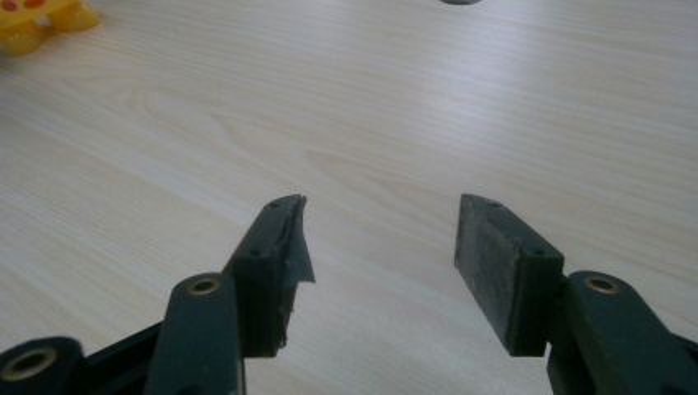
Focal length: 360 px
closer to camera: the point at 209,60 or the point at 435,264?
That would be the point at 435,264.
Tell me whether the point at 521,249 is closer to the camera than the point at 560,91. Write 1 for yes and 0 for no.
1
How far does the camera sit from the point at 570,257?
18.2cm from the camera.
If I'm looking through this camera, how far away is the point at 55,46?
34.7cm or so.
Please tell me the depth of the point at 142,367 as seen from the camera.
Its depth is about 6.4cm.
